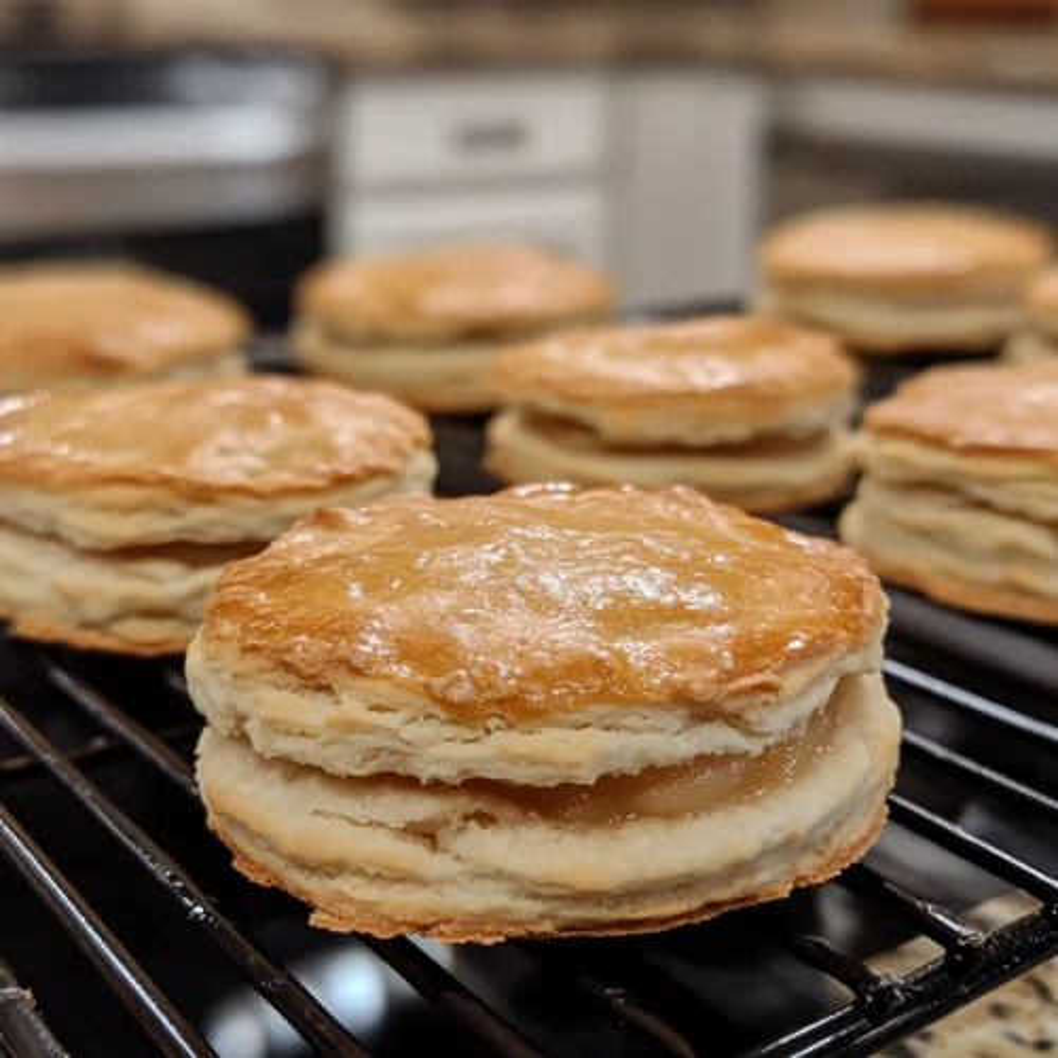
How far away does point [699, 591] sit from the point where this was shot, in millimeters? 295mm
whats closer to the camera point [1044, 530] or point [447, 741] point [447, 741]
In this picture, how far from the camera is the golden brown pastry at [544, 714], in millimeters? 274mm
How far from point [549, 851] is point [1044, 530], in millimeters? 134mm
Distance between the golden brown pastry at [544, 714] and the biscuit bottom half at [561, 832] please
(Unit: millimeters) 16mm
